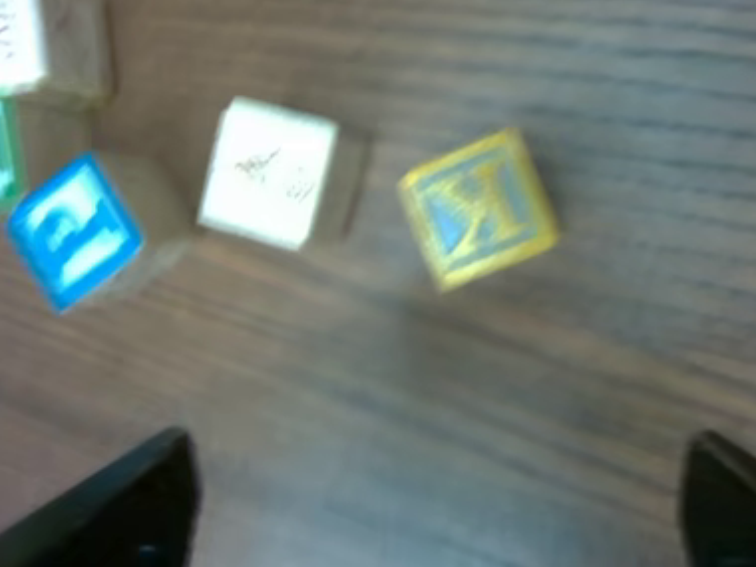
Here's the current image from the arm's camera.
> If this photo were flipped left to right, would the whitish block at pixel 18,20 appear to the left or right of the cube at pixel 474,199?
Right
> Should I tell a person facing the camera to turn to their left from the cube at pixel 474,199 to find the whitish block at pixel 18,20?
No
